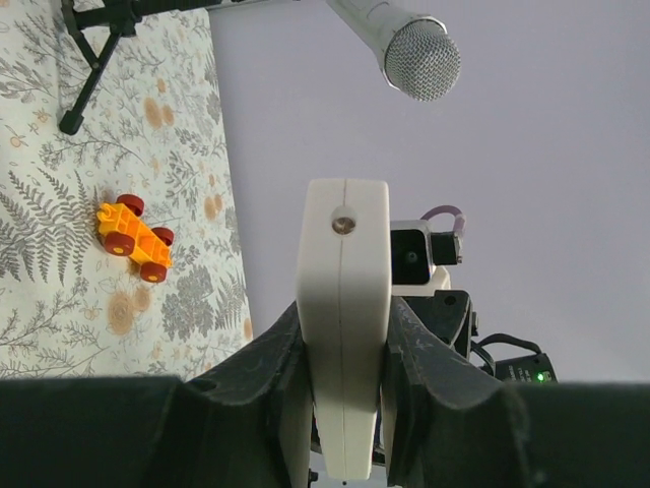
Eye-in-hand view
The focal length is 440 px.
> how far away is point (x=166, y=118) from the camera in this shot
Report lengths in inches.
24.3
> how far away is point (x=251, y=157) from the camera in this shot
Report lengths in inches.
33.4
> how far away is point (x=259, y=261) from the camera in this shot
Report lengths in inches.
33.9
> how far away is point (x=415, y=162) from the camera in this shot
Report lengths in inches.
31.2
> how far away is point (x=269, y=112) from the camera in this shot
Report lengths in inches.
32.8
